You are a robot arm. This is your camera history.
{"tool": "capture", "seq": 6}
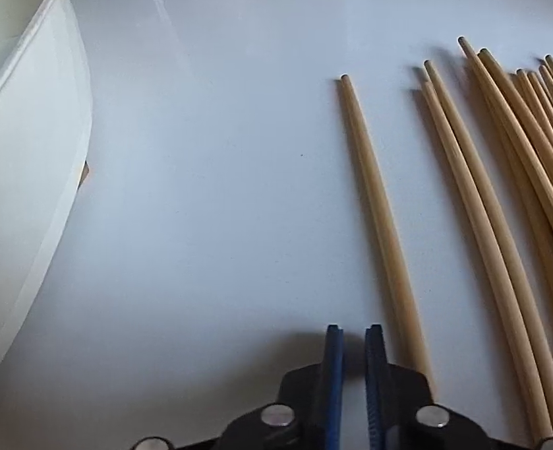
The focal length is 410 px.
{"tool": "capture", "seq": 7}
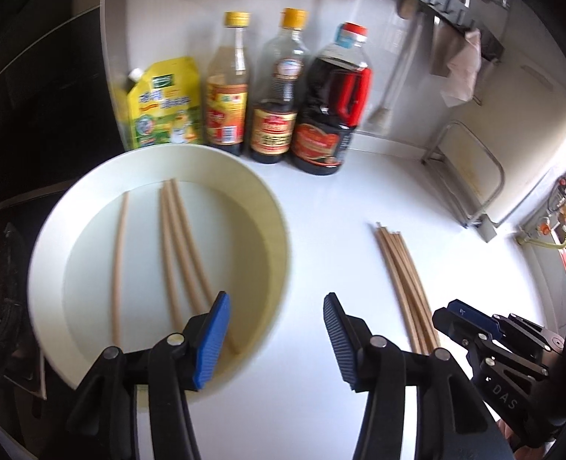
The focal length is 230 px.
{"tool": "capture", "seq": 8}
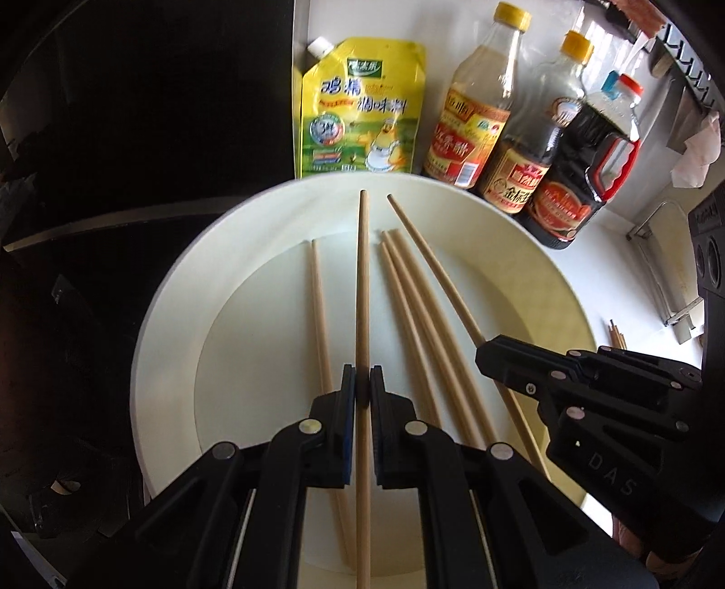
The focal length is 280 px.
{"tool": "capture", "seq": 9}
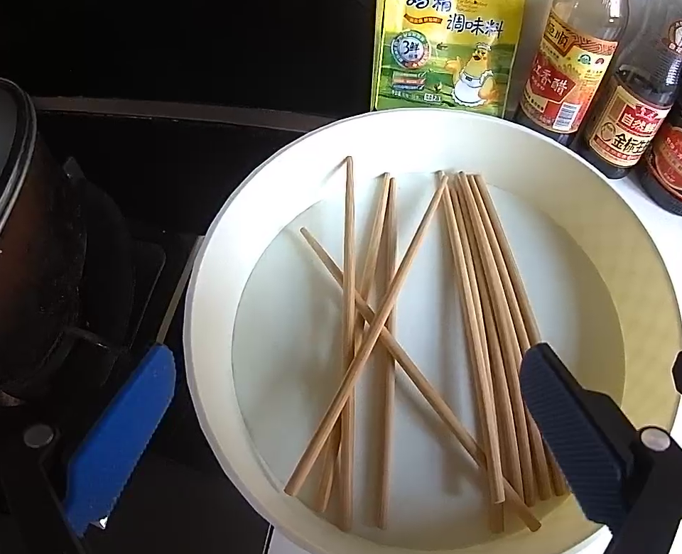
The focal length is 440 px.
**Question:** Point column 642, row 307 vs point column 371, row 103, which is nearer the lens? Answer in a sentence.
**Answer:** It looks like point column 642, row 307 is nearer.

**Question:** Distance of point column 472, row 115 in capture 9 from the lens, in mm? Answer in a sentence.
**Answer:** I'd estimate 282 mm.

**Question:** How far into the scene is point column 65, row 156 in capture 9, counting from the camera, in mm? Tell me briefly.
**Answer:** About 377 mm from the camera.

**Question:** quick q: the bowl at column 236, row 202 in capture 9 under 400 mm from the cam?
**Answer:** Yes.

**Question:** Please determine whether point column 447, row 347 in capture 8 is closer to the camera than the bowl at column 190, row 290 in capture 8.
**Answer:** No.

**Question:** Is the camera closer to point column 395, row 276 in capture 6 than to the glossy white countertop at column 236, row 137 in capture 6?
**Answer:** Yes.

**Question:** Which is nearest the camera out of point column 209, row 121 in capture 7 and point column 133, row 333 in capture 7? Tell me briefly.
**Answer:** Going with point column 133, row 333 in capture 7.

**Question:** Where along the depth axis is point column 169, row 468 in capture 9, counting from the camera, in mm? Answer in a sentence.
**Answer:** Its depth is about 243 mm.

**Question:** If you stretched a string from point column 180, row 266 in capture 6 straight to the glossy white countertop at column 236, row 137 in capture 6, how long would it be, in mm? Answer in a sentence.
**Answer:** My estimate is 62 mm.

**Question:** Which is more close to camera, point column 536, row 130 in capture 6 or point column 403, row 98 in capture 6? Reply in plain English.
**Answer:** Point column 536, row 130 in capture 6, by the look of it.

